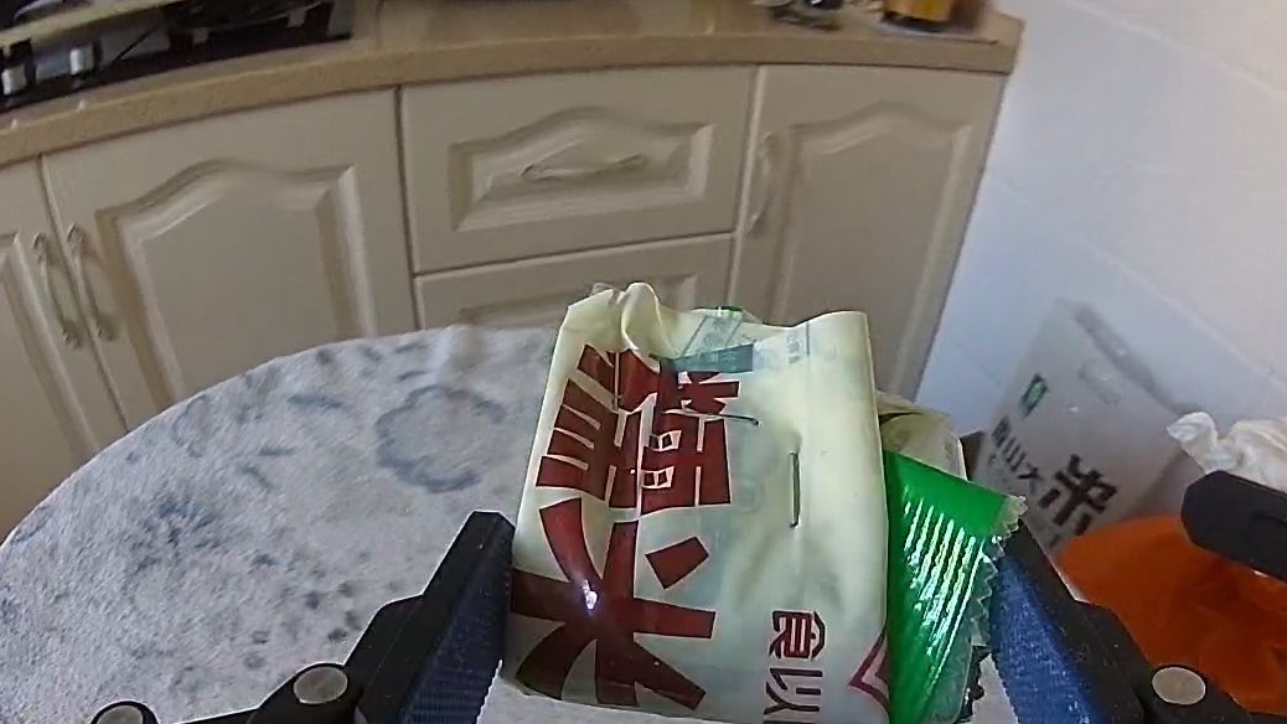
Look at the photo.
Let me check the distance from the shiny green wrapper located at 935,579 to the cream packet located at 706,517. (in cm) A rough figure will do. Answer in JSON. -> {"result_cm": 3}
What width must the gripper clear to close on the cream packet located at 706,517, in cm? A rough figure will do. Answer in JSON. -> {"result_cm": 5}
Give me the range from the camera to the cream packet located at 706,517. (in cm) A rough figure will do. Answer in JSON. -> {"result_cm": 10}
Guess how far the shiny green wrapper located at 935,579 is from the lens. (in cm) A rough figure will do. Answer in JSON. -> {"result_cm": 9}
